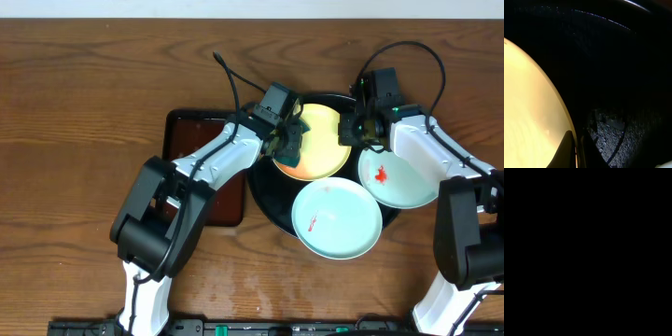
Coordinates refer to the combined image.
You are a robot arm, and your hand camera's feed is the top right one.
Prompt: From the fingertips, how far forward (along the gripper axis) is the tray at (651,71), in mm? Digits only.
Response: 37

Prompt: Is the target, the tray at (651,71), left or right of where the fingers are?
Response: right

